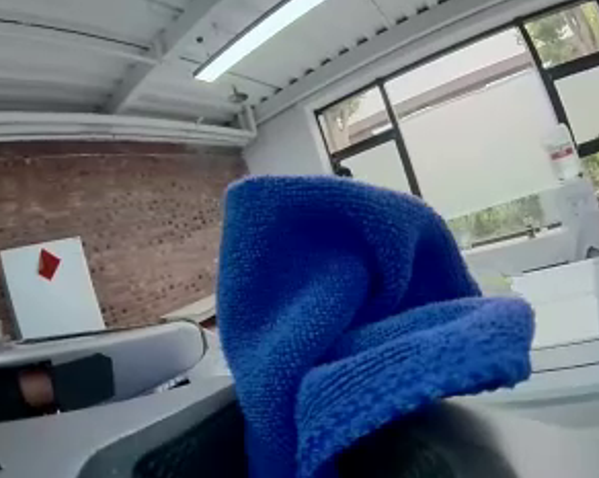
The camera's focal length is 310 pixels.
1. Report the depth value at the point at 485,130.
Approx. 2.90 meters
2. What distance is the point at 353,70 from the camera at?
Approx. 3.22 meters
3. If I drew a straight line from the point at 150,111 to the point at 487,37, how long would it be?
Approx. 3.77 meters
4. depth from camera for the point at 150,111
Approx. 3.13 meters
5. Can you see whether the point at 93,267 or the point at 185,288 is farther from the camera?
The point at 185,288
